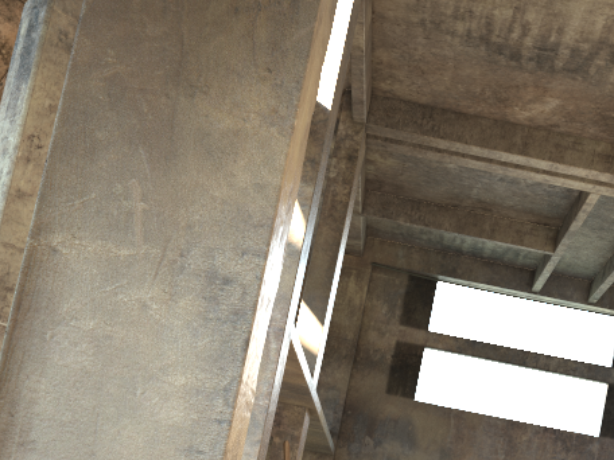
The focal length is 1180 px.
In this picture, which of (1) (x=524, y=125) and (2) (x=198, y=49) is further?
(1) (x=524, y=125)

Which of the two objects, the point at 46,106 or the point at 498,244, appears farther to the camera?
the point at 498,244

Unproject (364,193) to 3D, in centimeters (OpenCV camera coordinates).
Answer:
(123, -77, 2576)

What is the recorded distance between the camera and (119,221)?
5.69 m

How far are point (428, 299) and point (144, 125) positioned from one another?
952 inches

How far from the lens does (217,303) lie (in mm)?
5560

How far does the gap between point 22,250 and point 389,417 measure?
22.6 m

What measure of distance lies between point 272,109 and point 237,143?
23cm

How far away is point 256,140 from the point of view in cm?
576

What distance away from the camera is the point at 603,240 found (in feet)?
84.4

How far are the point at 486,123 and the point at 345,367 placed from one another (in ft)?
32.5

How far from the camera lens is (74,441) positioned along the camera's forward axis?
17.8ft

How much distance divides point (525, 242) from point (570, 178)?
186 inches

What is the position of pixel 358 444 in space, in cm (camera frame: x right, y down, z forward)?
(124, 522, 2869)

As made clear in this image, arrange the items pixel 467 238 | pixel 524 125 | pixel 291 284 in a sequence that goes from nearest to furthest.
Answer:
pixel 291 284 → pixel 524 125 → pixel 467 238

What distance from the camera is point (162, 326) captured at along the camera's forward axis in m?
5.54

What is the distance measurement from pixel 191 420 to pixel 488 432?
24054mm

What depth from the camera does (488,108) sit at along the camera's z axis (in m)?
20.3

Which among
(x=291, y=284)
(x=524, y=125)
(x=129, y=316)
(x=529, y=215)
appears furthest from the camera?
(x=529, y=215)

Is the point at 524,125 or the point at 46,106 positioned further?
the point at 524,125

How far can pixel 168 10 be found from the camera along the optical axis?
19.5 ft

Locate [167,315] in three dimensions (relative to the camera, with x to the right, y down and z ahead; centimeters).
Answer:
(-64, 40, 555)

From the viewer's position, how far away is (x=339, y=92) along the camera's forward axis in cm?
1367
